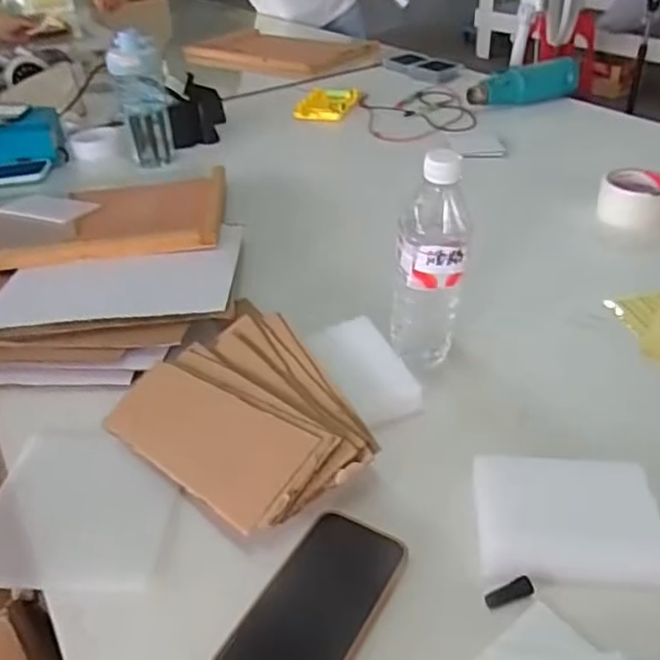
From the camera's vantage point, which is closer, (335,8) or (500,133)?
(500,133)

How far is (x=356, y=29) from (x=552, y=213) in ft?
5.301

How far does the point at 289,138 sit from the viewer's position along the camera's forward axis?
47.70 inches

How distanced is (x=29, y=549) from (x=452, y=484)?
1.126 feet

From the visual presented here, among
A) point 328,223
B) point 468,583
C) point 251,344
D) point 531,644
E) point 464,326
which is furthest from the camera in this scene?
point 328,223

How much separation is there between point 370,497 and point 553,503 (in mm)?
142

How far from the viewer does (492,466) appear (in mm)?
524

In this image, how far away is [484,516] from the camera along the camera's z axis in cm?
49.7

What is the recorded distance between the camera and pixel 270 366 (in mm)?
613

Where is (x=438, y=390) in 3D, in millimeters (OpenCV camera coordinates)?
(105, 59, 618)

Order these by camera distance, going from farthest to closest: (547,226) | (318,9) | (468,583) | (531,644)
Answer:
(318,9) > (547,226) > (468,583) > (531,644)

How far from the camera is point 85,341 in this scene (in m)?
0.667

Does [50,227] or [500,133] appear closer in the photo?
[50,227]

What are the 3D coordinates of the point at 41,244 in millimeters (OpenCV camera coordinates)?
(-381, -113, 843)

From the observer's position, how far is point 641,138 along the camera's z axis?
106.4cm

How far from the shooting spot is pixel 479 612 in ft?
1.464

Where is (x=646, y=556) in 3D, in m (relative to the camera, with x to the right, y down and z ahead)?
(0.222, 0.159, 0.448)

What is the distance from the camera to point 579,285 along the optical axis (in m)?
0.776

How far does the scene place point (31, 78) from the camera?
132.8cm

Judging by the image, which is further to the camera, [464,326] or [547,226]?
[547,226]

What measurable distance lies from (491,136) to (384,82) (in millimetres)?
379

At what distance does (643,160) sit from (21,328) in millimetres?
933

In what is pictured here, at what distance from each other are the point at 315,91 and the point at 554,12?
84.7 centimetres
